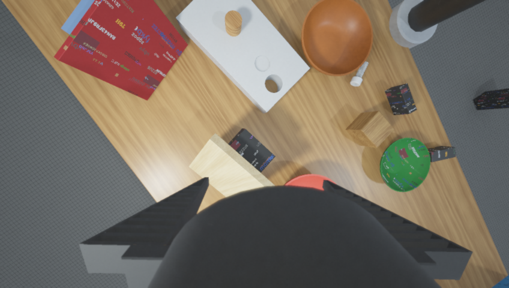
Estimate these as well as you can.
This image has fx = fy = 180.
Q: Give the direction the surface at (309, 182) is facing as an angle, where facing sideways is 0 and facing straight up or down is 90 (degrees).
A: Roughly 51°
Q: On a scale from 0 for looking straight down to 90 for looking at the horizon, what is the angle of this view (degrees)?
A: Roughly 9°
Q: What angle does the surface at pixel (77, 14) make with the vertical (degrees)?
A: Roughly 90°
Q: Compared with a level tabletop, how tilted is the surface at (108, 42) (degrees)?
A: Roughly 72°
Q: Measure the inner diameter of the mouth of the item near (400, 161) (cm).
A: Roughly 11 cm
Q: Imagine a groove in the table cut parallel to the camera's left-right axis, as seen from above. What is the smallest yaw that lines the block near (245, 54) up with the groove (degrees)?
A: Roughly 45°
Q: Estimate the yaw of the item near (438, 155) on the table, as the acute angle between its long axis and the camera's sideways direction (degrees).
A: Roughly 10°
